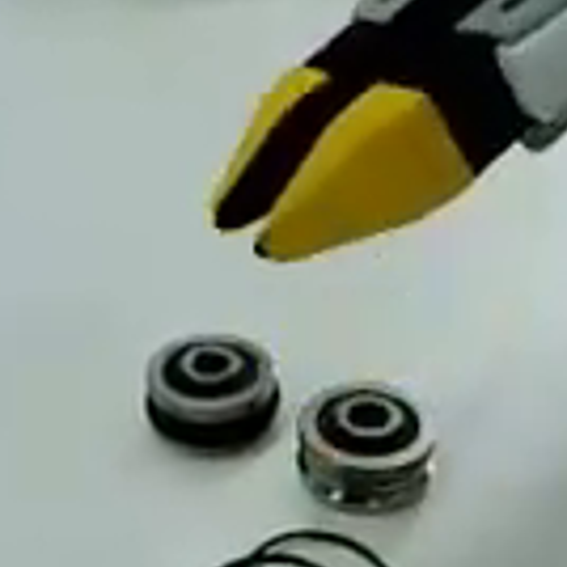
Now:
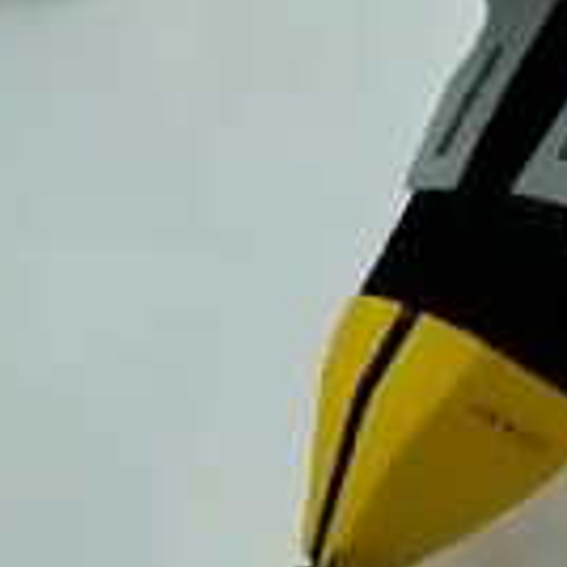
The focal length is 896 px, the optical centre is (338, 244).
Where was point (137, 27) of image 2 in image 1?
[249, 32]
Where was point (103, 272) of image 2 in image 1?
[182, 191]
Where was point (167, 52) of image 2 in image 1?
[265, 56]
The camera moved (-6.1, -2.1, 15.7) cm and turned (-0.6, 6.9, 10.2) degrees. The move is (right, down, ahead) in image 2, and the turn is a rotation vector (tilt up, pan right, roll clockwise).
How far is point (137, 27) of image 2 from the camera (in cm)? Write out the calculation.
In image 1: (249, 32)
Lens distortion: too large to triangulate
Depth ≈ 53.2 cm
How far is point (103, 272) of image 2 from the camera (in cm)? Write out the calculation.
In image 1: (182, 191)
Lens distortion: too large to triangulate
Depth ≈ 27.1 cm
